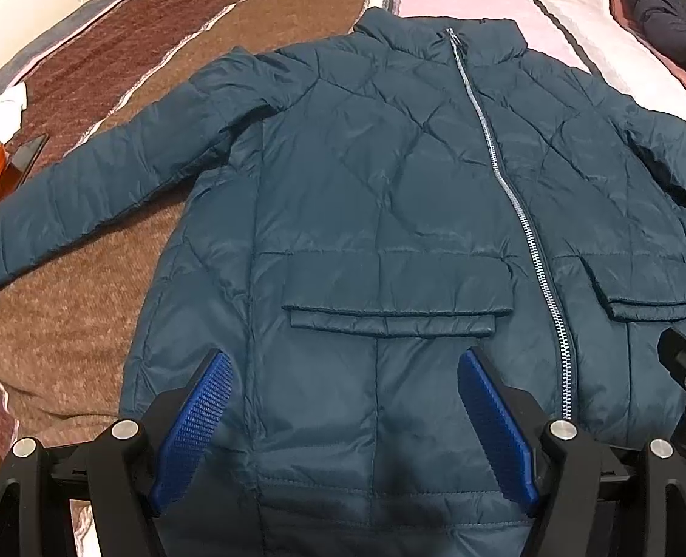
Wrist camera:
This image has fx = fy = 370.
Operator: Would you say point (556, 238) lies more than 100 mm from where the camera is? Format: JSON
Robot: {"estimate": true}
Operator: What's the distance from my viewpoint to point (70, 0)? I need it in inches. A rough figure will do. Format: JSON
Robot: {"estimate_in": 26}
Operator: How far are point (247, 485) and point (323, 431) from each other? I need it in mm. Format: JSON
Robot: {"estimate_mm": 54}
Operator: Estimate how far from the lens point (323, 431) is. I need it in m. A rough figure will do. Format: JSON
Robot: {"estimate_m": 0.20}
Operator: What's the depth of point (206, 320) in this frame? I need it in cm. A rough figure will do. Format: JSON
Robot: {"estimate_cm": 23}
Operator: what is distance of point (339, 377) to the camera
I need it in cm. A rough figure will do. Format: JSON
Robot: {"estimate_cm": 22}
